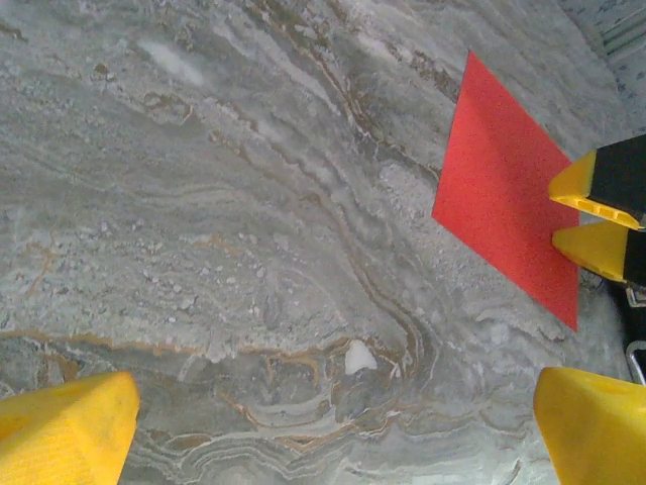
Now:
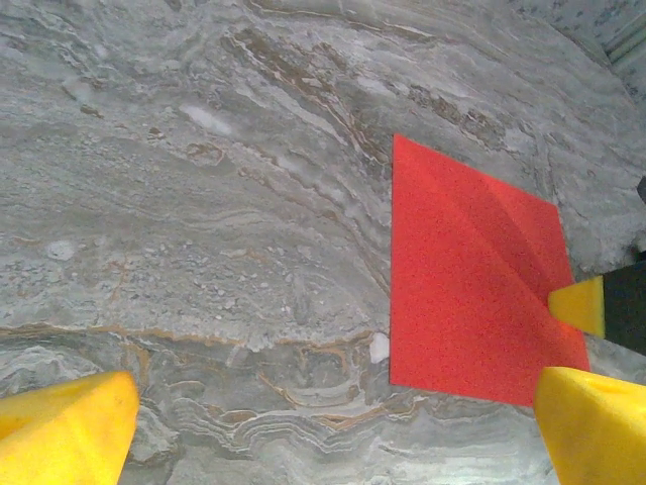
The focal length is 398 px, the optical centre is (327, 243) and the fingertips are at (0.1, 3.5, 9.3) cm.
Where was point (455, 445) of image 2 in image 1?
[423, 463]
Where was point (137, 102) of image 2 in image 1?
[80, 26]
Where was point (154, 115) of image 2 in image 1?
[103, 48]
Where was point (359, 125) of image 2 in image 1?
[355, 93]
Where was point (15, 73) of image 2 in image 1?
out of view
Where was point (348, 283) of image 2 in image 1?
[328, 281]
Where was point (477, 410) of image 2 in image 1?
[449, 424]
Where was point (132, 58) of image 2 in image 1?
out of view
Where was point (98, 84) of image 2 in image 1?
out of view
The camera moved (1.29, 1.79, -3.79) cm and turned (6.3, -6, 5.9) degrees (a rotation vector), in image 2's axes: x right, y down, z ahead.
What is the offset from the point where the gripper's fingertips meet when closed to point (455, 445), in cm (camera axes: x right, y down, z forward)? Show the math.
Same point in image 1: (423, 463)
Lens distortion: small
Without the rotation = (423, 463) rotated by (-6.3, 6, -5.9) degrees = (504, 519)
Disparity in y = 519 - 445 = 74 px
Pixels from centre = 519 - 243 = 276 px
Depth = (focal length · move down - pixels from centre · move ahead) / disparity = (398 · 1.79 - 276 · (-3.79)) / 74 = (712.42 - (-1046.04)) / 74 = 1758.46 / 74 = 23.8 cm
Right of the camera ≈ 7.7 cm
Down from the camera ≈ 12.3 cm
Offset = (right, down, depth) - fingertips = (7.7, 12.3, 23.8) - (0.1, 3.5, 9.3) = (7.6, 8.8, 14.5) cm
Between the fingers? no
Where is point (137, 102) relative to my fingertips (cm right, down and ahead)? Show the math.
Same point in image 1: (80, 26)
Lens distortion: small
Without the rotation = (80, 26) rotated by (-6.3, 6, -5.9) degrees = (128, 111)
Disparity in x = 128 - 137 = -9 px, too small to triangulate
Depth by eye ≈ 23.2 cm
Right of the camera = (x - centre x) · depth / focal length = (137 - 327) · 23.2 / 398 = -11.1 cm
Down from the camera = (y - centre y) · depth / focal length = (102 - 243) · 23.2 / 398 = -8.2 cm
Offset = (right, down, depth) - fingertips = (-11.1, -8.2, 23.2) - (0.1, 3.5, 9.3) = (-11.2, -11.7, 13.9) cm
Between the fingers? no
